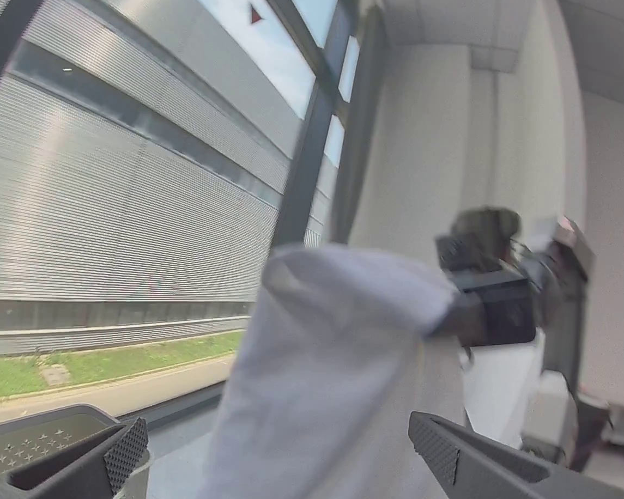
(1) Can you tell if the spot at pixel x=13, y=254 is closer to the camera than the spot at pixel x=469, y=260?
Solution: no
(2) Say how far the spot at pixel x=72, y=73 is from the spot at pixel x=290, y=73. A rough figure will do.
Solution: 107 centimeters
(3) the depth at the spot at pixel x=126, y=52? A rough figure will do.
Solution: 62 centimeters
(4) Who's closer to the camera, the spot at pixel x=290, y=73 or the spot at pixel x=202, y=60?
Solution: the spot at pixel x=202, y=60
